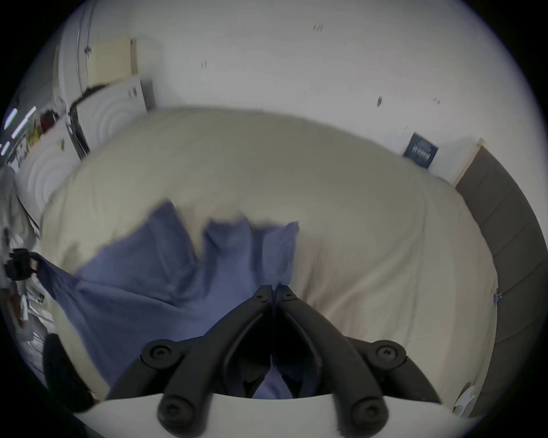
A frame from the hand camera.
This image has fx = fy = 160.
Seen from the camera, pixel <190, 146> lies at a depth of 415mm.
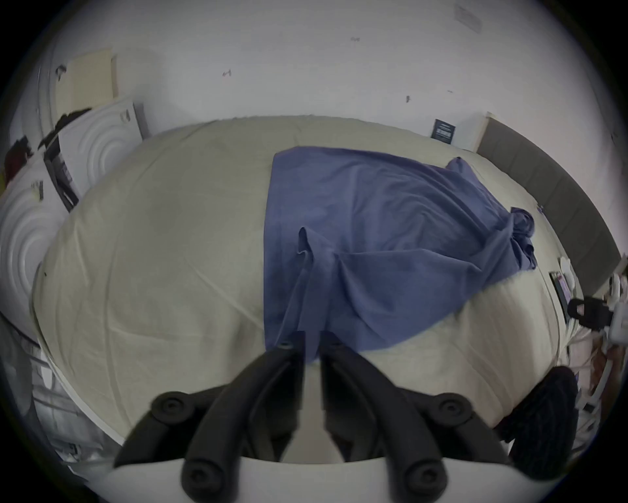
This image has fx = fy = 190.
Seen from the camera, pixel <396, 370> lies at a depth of 135mm.
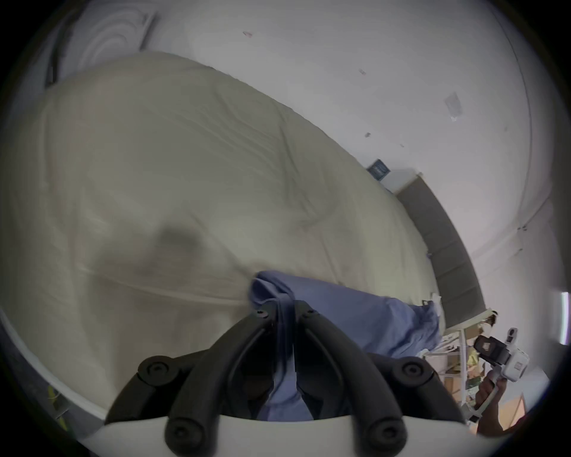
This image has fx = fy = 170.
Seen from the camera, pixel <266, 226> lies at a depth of 238mm.
